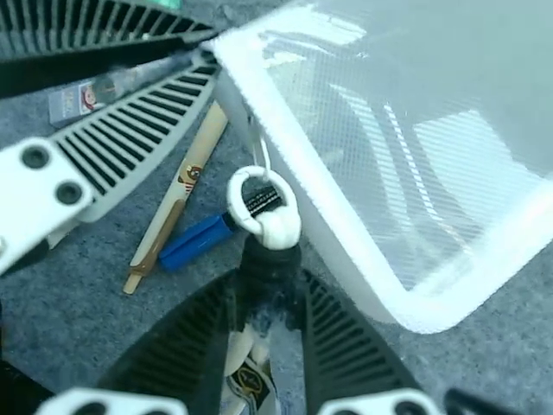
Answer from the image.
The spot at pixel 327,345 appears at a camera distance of 94 millimetres.
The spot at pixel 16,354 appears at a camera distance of 214 millimetres.
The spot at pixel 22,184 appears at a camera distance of 84 millimetres.
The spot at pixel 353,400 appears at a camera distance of 74 millimetres.
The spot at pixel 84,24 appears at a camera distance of 103 millimetres.
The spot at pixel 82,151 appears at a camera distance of 98 millimetres.
